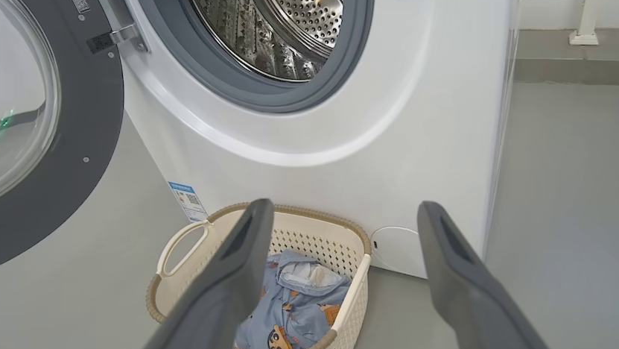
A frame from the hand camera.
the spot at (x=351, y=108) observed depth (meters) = 0.425
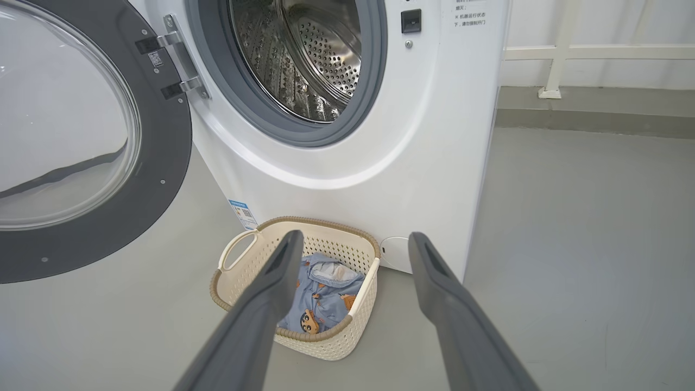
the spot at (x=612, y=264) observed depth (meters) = 0.472
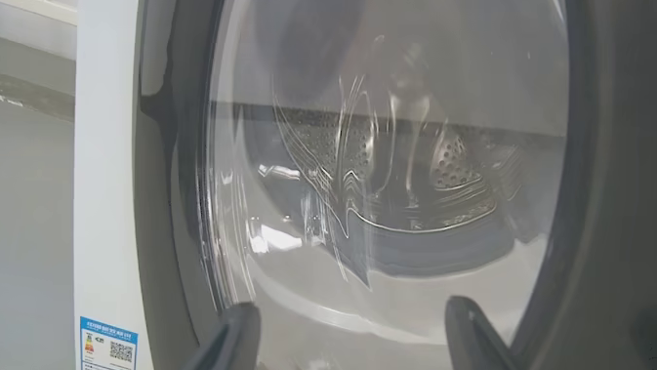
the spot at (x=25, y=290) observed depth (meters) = 0.719
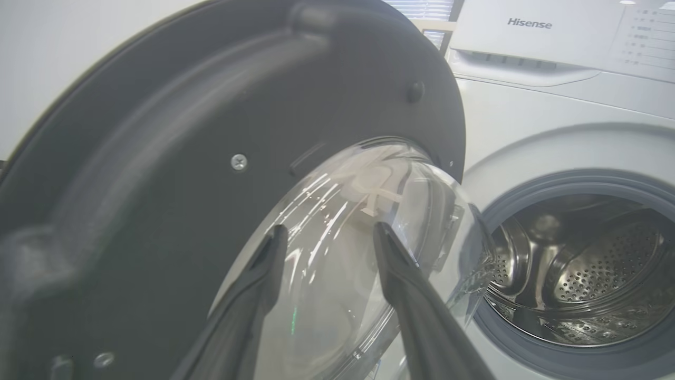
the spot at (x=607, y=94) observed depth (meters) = 0.297
